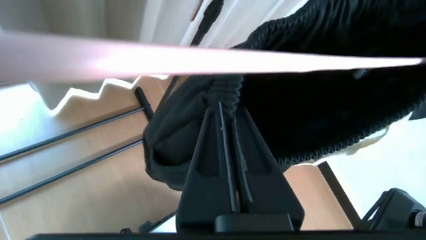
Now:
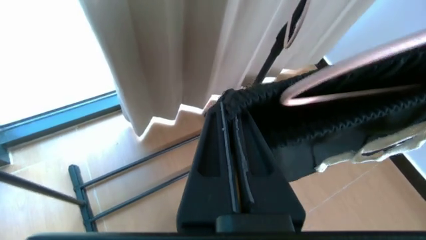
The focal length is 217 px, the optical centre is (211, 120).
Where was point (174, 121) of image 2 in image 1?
[97, 95]
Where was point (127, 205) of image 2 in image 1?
[34, 189]
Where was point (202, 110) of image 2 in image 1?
[131, 84]
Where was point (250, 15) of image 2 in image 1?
out of view
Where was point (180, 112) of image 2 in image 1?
[105, 85]
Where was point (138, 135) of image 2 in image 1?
[51, 108]
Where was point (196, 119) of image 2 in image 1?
[125, 94]
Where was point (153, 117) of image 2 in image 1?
[71, 89]
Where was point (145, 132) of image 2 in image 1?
[60, 106]
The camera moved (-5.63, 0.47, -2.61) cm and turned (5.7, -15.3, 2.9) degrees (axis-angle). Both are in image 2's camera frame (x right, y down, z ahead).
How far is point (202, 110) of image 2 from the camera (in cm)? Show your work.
Match in image 1: (131, 84)
Lens distortion: small
Without the rotation = (131, 84) rotated by (-5.7, 15.3, -2.9) degrees = (192, 110)
Disparity in x = 192 - 202 = -10 px
Pixels from centre = 192 - 211 = -19 px
Depth = (focal length * move right - pixels from centre * move ahead) / disparity = (217 * (-5.63) - (-19) * (-2.61)) / (-10) = (-1221.71 - 49.59) / (-10) = -1271.3 / (-10) = 127.1 cm
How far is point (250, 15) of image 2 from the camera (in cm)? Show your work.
Match in image 1: out of view, so can't triangulate
Estimated depth: about 72.8 cm
